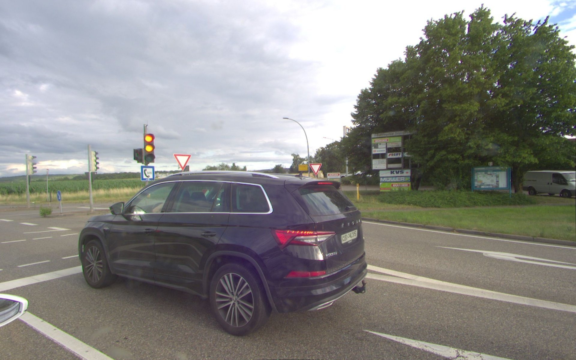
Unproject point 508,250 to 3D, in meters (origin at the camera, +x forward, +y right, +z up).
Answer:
(6.97, 5.20, -1.47)

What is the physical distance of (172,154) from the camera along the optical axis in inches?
530

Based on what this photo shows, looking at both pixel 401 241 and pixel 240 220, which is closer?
pixel 240 220

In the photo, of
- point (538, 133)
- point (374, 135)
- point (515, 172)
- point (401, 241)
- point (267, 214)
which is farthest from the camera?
point (374, 135)

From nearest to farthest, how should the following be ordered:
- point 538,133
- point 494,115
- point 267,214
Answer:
1. point 267,214
2. point 538,133
3. point 494,115

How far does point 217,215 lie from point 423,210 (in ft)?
51.7

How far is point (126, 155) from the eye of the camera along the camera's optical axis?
19.0 meters

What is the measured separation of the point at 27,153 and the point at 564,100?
3452 cm

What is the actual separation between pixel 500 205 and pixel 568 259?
1400cm

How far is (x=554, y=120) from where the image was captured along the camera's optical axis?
16.4 metres

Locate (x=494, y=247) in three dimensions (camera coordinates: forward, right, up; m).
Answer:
(7.27, 5.08, -1.47)

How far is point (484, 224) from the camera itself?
9978 mm

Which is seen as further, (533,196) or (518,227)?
(533,196)

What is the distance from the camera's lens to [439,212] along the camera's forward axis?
14539mm

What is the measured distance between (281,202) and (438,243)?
254 inches

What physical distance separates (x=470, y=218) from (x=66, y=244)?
14262 mm

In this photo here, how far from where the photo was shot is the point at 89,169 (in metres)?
17.1

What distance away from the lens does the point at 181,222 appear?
3403 millimetres

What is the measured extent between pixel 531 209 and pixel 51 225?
73.9 feet

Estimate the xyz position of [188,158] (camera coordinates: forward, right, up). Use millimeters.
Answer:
(13949, -4720, 1220)

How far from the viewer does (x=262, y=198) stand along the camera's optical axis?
9.53 ft

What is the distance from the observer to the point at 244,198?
3424 mm

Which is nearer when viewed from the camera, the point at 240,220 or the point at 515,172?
the point at 240,220
